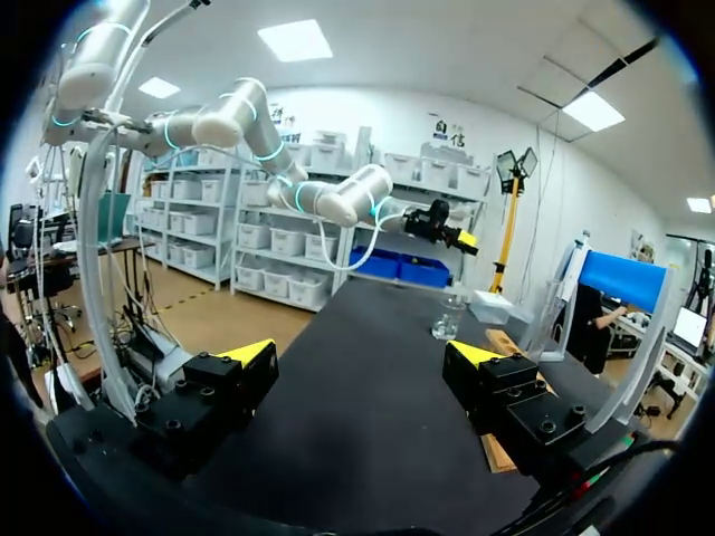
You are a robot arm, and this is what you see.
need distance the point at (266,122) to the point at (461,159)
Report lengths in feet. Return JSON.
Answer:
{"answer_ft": 7.5}
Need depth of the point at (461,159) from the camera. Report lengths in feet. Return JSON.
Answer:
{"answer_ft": 7.3}
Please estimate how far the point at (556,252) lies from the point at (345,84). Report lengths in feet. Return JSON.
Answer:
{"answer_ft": 10.9}
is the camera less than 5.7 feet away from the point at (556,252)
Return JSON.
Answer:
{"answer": false}
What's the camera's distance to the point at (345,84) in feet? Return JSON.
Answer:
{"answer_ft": 7.5}
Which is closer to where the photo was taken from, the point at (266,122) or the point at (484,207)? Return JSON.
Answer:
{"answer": "point at (266,122)"}
